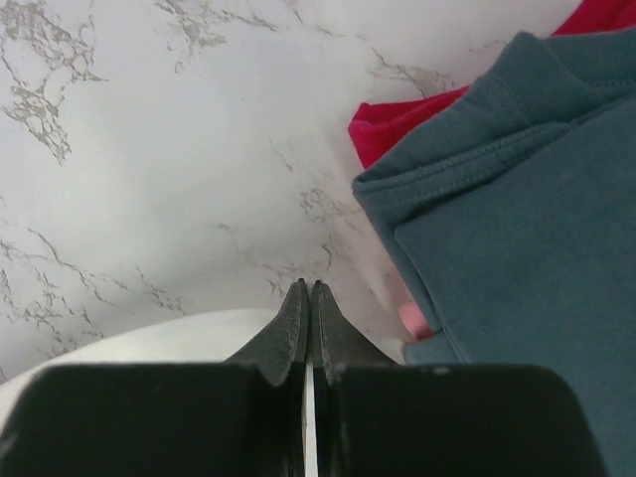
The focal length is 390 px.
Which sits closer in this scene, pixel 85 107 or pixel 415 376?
pixel 415 376

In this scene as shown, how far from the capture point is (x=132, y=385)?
0.033 meters

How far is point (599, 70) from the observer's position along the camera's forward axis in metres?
0.139

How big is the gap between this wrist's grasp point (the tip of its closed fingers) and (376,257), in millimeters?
71

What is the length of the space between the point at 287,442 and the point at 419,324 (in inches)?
4.67

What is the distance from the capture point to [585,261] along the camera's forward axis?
0.402 feet

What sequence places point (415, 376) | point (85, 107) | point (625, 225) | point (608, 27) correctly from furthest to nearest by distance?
point (85, 107) → point (608, 27) → point (625, 225) → point (415, 376)

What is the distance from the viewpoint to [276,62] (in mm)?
206

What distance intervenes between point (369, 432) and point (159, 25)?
0.794 ft

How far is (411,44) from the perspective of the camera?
197 millimetres

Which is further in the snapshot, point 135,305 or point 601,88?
point 135,305

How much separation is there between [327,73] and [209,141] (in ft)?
0.243

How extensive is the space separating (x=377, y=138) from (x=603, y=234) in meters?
0.092

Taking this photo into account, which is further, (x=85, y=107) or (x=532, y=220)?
(x=85, y=107)

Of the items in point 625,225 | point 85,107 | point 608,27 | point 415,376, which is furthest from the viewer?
point 85,107

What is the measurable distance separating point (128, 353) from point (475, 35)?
26.1cm

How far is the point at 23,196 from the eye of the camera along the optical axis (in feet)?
0.761

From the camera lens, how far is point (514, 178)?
128 mm

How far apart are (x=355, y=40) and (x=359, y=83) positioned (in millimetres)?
22

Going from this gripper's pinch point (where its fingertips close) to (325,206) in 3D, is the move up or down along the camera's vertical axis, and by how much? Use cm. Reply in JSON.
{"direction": "up", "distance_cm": 3.9}

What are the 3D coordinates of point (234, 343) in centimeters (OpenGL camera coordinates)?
(-4.7, -5.9, -22.2)

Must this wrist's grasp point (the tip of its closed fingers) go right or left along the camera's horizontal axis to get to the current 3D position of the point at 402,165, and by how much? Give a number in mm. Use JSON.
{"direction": "right", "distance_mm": 34}

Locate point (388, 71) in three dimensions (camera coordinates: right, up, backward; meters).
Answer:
(0.037, 0.087, -0.199)

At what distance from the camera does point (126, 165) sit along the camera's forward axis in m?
0.222

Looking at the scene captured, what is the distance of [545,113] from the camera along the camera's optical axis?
136 millimetres

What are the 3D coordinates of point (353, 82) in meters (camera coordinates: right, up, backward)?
(0.019, 0.082, -0.202)

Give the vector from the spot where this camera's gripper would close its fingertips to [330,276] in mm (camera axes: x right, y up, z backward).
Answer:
(10, 0, -65)
